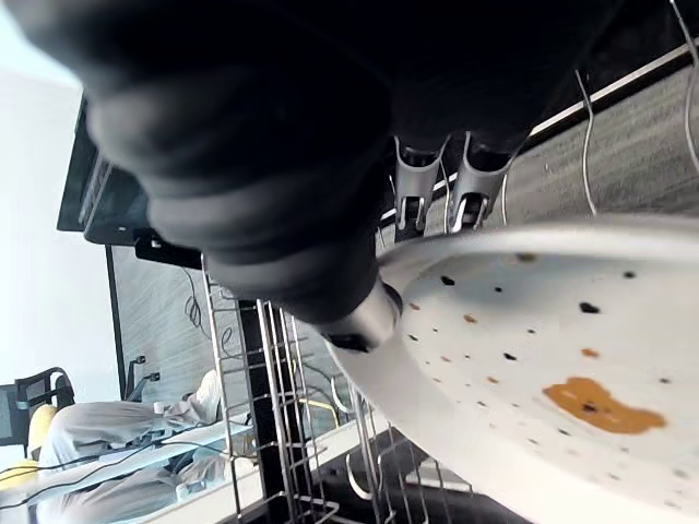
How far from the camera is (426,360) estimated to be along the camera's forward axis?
180 mm

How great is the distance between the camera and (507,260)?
0.107m

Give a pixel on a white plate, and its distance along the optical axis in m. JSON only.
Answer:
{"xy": [524, 359], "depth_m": 0.151}

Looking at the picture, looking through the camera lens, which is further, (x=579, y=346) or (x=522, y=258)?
(x=579, y=346)

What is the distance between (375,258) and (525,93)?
4.9 cm

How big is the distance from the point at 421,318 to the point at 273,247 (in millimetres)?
113

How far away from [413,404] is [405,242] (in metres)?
0.109

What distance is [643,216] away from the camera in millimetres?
66

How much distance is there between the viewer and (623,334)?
109 mm

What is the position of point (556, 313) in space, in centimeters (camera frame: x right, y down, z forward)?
(7.9, 1.4, 12.1)

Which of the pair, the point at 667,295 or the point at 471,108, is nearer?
the point at 471,108

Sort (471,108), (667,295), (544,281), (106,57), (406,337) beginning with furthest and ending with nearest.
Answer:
(406,337) → (544,281) → (667,295) → (471,108) → (106,57)

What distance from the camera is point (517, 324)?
0.450 ft

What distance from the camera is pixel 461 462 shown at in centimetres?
18.5

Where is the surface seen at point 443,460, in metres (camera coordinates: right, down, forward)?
(0.056, 0.101, 0.180)

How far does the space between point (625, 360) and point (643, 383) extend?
0.52 inches

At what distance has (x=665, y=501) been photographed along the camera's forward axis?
0.155 metres

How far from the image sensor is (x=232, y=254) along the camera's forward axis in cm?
6.7
